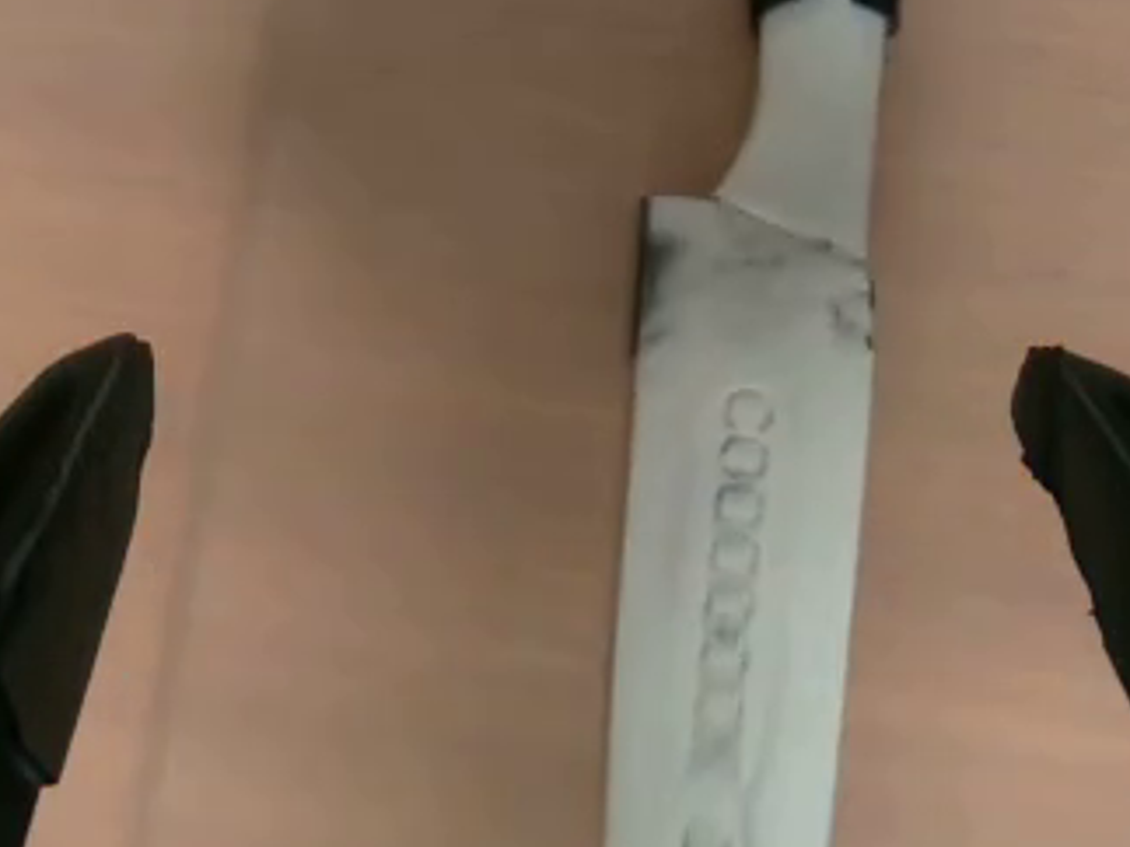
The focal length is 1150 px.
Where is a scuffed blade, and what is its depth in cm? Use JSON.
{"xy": [750, 421], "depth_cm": 19.8}
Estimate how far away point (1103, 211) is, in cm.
21.1
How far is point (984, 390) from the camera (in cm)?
21.0
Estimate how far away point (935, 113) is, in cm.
21.4
